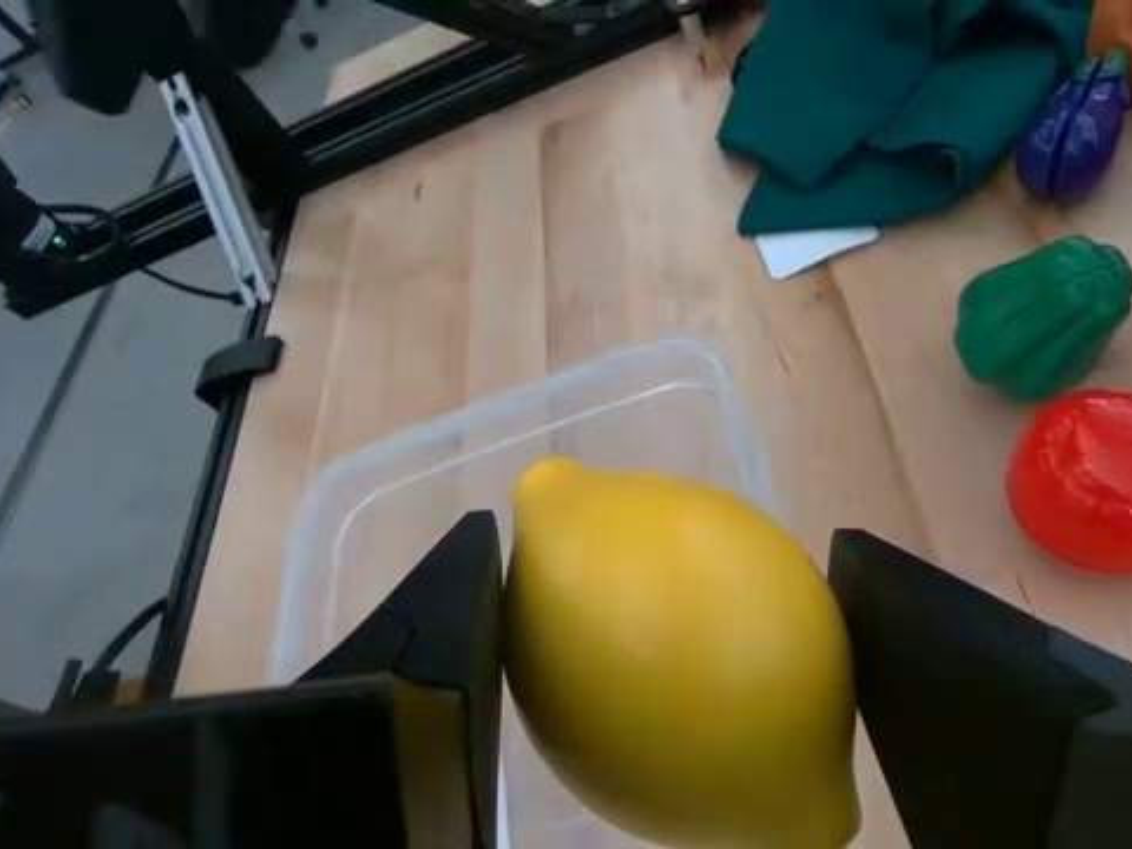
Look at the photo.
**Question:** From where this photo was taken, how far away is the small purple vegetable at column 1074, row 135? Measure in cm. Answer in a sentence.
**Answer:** From the viewpoint of this photo, the small purple vegetable at column 1074, row 135 is 28.9 centimeters away.

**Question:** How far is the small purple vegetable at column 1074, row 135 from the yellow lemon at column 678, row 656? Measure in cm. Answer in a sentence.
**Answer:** In the real scene, the small purple vegetable at column 1074, row 135 and the yellow lemon at column 678, row 656 are separated by 29.9 centimeters, point to point.

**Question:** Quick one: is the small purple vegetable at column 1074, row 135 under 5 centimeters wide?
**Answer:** yes

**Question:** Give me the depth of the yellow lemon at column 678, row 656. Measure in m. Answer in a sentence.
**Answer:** From where the picture was taken, the yellow lemon at column 678, row 656 is about 0.082 meters away.

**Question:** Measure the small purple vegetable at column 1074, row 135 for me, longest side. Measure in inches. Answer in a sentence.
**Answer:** The physical length of the small purple vegetable at column 1074, row 135 comes to roughly 2.5 inches.

